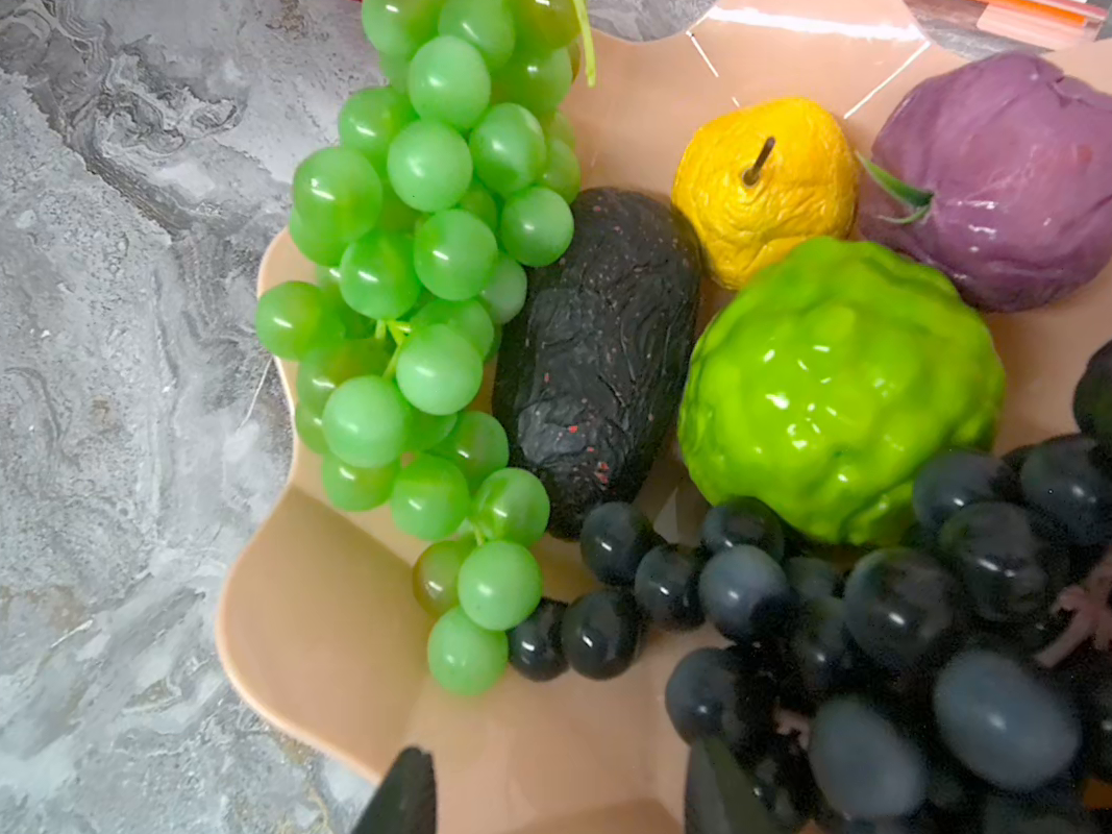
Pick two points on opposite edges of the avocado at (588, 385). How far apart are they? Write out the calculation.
True size ≈ 8.8 cm
Edge pixels: (556, 535), (630, 191)
Size in the image = √((630 - 556)² + (535 - 191)²) = 352 px
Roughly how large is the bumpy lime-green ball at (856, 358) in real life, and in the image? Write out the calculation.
True size ≈ 6.0 cm
Edge pixels: (796, 527), (894, 253)
Size in the image = √((894 - 796)² + (527 - 253)²) = 291 px
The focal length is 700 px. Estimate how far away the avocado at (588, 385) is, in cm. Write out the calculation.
Distance from the camera = focal length × true size / size in the image = 700 × 8.8 / 352 = 17.5 cm
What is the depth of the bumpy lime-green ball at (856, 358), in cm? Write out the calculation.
Distance from the camera = focal length × true size / size in the image = 700 × 6.0 / 291 = 14.4 cm
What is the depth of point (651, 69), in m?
0.226
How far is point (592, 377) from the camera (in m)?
0.170
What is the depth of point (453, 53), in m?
0.153
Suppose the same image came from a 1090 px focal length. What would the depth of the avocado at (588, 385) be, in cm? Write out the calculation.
Distance from the camera = focal length × true size / size in the image = 1090 × 8.8 / 352 = 27.2 cm
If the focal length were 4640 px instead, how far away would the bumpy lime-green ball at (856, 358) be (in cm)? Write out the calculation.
Distance from the camera = focal length × true size / size in the image = 4640 × 6.0 / 291 = 95.7 cm
